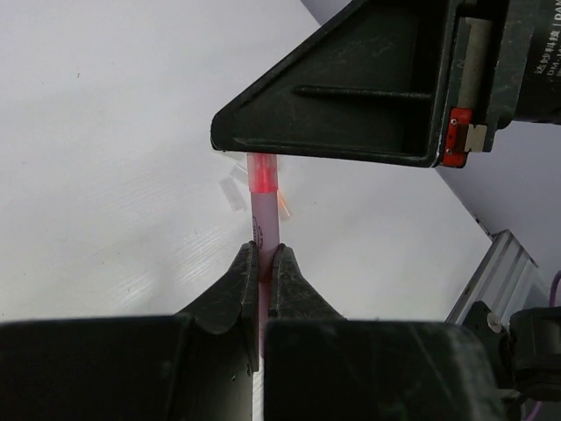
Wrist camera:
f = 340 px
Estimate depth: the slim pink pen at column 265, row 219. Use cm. 13.9
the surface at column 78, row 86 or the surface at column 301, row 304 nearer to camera surface at column 301, row 304
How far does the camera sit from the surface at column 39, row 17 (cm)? 36.4
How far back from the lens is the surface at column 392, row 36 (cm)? 12.1
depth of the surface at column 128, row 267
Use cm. 31.2
